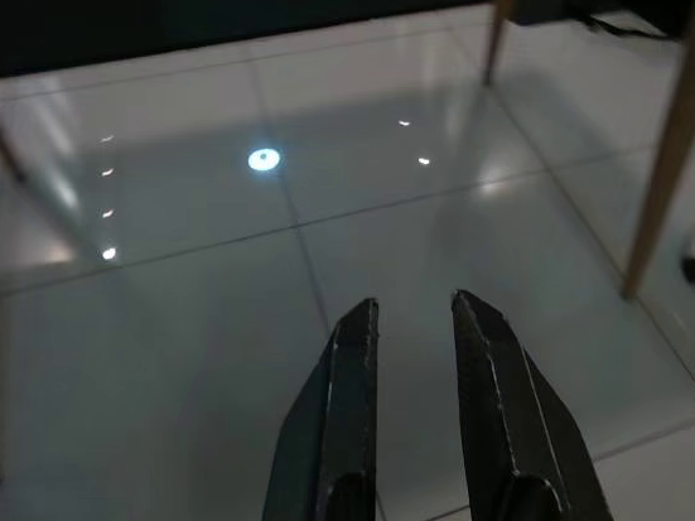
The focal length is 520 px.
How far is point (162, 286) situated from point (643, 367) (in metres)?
0.839

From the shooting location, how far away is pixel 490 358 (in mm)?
83

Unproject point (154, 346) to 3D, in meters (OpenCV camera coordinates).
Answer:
(-0.323, 0.142, 0.880)

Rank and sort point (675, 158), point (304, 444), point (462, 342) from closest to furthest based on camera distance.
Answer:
point (304, 444), point (462, 342), point (675, 158)

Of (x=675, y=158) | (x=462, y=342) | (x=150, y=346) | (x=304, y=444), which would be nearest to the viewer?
(x=304, y=444)

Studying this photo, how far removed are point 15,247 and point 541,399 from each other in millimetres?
1116

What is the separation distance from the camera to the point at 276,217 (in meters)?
1.013

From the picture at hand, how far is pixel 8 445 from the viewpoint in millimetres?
811

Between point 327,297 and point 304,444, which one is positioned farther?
point 327,297

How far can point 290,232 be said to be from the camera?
0.989m

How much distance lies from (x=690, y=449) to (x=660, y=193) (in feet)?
1.305

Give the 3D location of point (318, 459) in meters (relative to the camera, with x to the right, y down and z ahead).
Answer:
(-0.004, 0.026, 0.069)

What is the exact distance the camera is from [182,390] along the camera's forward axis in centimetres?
84.2

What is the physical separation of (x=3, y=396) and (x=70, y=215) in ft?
1.153

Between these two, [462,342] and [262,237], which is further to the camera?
[262,237]

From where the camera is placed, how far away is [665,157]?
69.0 centimetres

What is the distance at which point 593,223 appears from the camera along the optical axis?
38.60 inches

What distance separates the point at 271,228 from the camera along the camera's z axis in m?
0.997

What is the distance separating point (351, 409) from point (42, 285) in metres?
1.026

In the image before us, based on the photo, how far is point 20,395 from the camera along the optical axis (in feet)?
2.774

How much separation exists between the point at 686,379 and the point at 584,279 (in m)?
0.226

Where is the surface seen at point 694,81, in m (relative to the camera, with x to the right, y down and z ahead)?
(0.423, -0.218, 0.600)
